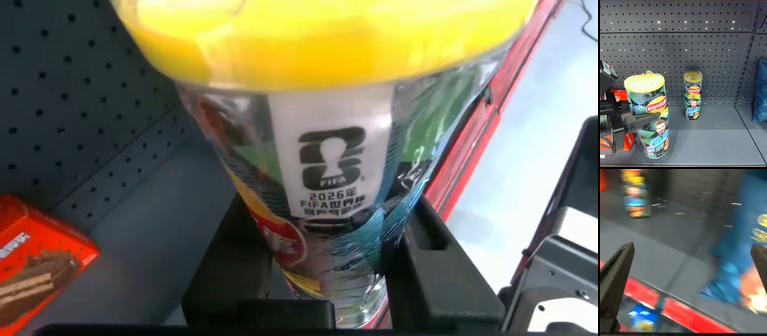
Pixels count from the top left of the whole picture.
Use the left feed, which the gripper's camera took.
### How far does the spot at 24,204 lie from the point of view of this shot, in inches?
10.5 inches

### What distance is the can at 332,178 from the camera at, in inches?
1.9 inches

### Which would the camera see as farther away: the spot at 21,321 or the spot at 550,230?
the spot at 550,230

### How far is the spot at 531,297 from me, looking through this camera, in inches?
14.1 inches

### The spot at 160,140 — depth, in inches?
14.6 inches

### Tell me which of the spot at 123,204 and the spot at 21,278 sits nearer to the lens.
the spot at 21,278

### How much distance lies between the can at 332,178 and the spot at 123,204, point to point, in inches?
14.9 inches

